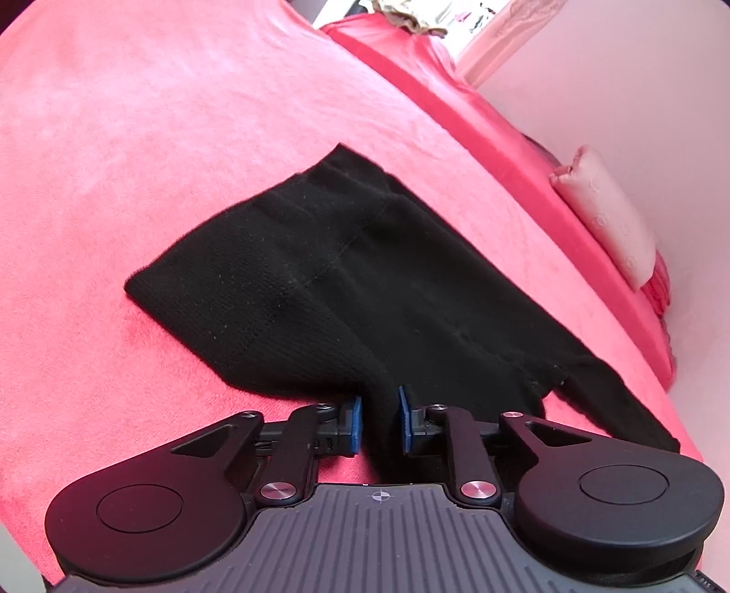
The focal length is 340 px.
the black knit pants at (320, 273) depth = 178 mm
the point at (565, 99) depth = 1133 mm
the point at (388, 232) depth = 243 mm
the point at (189, 110) depth = 216 mm
the point at (400, 58) depth = 826 mm
the point at (564, 149) depth = 1268 mm
the point at (524, 113) depth = 1264 mm
